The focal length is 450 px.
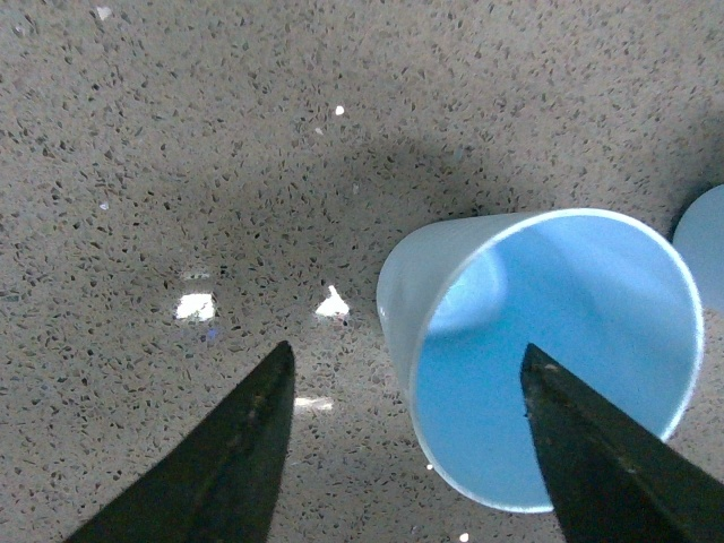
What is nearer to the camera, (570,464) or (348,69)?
(570,464)

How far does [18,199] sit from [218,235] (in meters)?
0.065

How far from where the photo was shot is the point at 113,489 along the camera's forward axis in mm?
172

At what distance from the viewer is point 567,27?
17.7cm

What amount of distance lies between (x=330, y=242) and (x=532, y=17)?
11.8 centimetres

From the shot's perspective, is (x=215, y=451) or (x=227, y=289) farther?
(x=227, y=289)

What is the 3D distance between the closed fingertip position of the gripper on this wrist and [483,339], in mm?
88

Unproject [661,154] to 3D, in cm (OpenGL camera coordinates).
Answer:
(13.1, 5.4, -19.5)

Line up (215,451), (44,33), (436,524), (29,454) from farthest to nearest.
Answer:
(436,524) > (29,454) > (44,33) > (215,451)

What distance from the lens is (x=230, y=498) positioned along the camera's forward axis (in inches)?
2.55

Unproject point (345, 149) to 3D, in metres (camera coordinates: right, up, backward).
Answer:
(-0.006, 0.048, -0.168)

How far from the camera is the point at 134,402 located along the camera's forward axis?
0.168m

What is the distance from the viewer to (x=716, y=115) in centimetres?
19.8

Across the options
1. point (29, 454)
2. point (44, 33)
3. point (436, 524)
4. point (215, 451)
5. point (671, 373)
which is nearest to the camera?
point (215, 451)

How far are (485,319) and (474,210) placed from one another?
0.045 m

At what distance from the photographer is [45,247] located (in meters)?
0.153

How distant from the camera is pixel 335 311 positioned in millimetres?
178

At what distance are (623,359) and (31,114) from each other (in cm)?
19.9

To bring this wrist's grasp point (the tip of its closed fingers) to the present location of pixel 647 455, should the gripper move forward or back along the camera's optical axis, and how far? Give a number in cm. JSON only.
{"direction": "back", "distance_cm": 3.4}

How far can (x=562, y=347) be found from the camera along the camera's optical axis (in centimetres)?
15.0

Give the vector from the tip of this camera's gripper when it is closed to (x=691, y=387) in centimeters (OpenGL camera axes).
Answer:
(7.1, -0.9, -0.8)

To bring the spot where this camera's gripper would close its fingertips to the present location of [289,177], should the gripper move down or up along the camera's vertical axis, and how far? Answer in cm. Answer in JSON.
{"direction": "up", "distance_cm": 5.5}

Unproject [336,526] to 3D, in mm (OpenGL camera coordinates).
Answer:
(-11, -107, -193)

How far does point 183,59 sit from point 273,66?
30 mm

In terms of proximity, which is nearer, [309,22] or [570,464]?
[570,464]

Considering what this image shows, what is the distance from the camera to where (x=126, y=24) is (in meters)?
0.147

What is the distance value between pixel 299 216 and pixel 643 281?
0.368 ft
